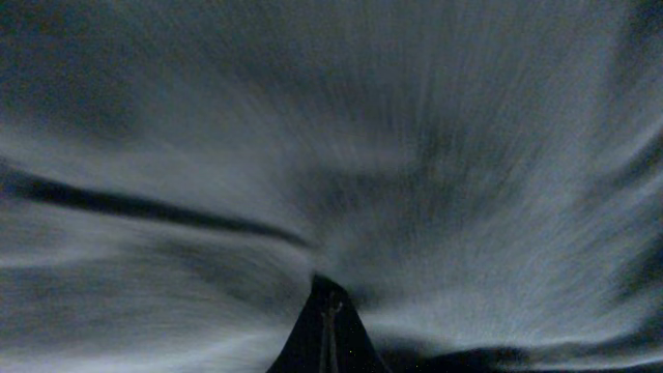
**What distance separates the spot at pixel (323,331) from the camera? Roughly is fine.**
7 centimeters.

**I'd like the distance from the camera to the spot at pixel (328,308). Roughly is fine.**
8 centimeters.

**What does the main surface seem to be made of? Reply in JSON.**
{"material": "fabric"}

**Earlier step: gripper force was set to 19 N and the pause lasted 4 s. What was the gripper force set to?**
19 N

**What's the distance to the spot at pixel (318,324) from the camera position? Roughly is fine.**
7 centimeters.

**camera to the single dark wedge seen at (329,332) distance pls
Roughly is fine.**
7 centimeters.

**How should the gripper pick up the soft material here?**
Pinch a raised fold gently and lift slowly so it doesn't snag or slip.

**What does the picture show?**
A blurry, dim close-up of a grey, creased surface that looks like cloth, with a dark pointed shape at the bottom edge.

